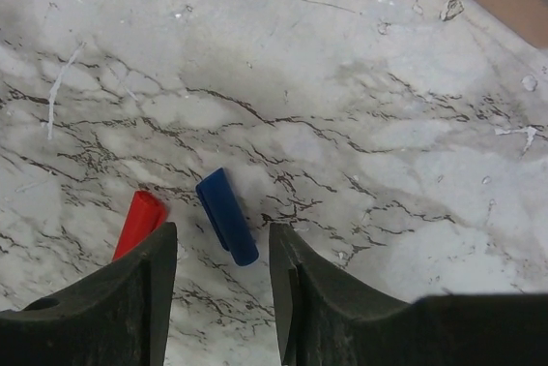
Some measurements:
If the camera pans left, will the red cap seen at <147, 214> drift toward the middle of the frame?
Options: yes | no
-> yes
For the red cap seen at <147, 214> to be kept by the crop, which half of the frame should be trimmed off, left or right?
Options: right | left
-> right
